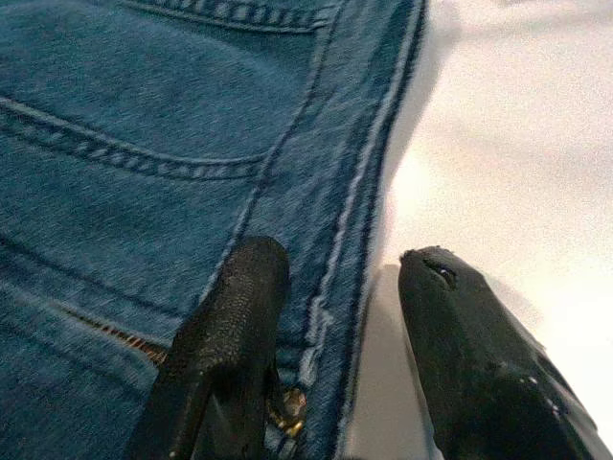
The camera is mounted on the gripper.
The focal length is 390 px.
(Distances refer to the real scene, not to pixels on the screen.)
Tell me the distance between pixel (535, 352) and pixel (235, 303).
About 5.0 centimetres.
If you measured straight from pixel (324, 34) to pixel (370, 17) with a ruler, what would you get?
About 1.9 centimetres.
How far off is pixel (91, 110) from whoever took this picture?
About 13.3 centimetres.
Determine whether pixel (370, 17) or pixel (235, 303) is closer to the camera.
Pixel (235, 303).
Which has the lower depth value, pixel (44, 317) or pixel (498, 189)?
Pixel (44, 317).
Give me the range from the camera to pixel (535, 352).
About 6.1 centimetres.
